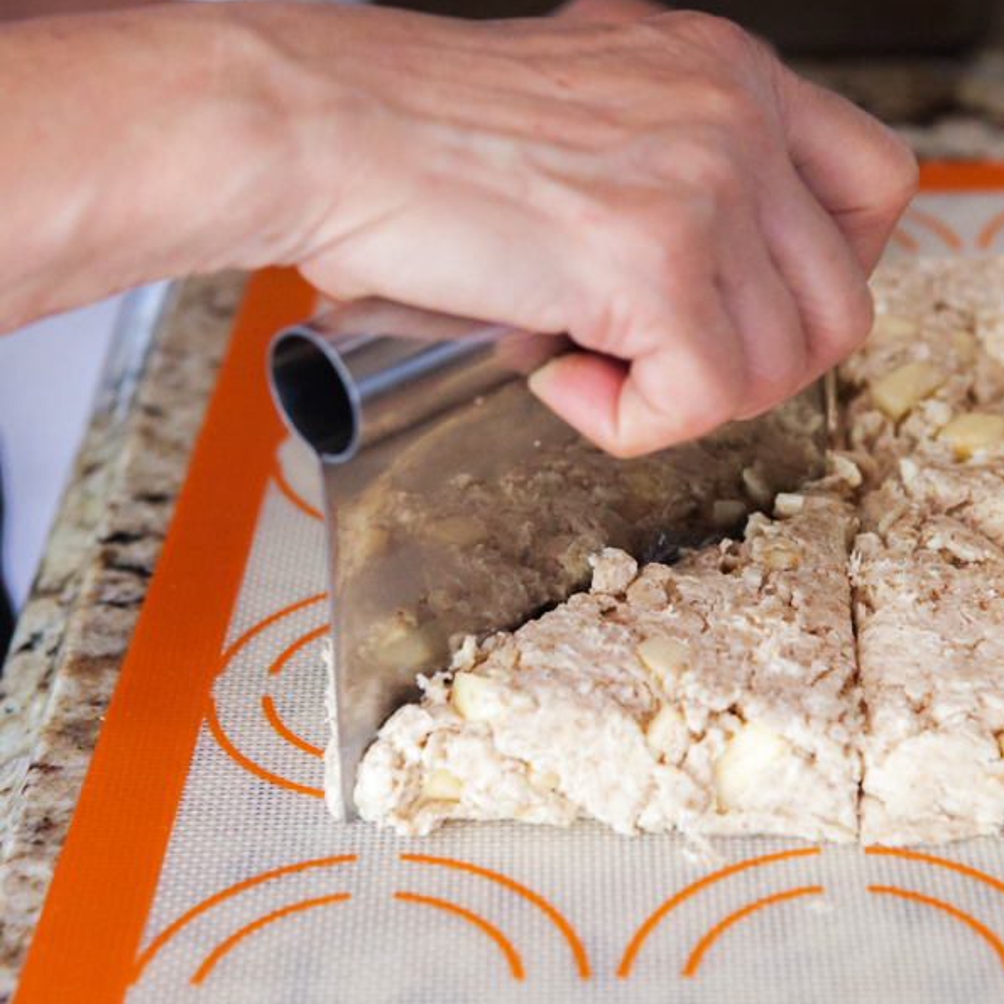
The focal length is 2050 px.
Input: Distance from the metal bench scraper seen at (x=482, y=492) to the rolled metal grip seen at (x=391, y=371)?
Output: 63 mm
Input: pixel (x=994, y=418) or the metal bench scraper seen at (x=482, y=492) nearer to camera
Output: the metal bench scraper seen at (x=482, y=492)
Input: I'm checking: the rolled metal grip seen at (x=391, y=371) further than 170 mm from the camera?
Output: yes
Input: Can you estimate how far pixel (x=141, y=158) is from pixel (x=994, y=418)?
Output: 231 mm
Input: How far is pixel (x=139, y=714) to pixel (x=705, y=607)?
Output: 136 mm
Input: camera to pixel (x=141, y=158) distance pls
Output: 380 mm
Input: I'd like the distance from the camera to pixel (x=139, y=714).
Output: 481 mm
